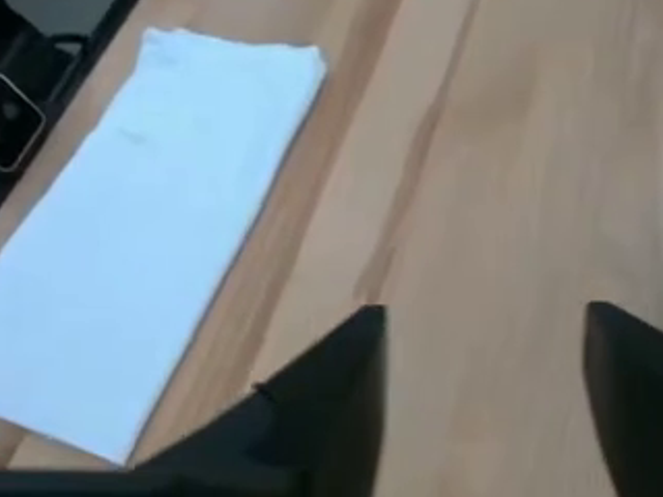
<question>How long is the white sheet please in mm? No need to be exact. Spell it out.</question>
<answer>two hundred twenty-eight millimetres</answer>
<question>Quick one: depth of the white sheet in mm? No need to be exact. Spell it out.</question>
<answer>three hundred twenty millimetres</answer>
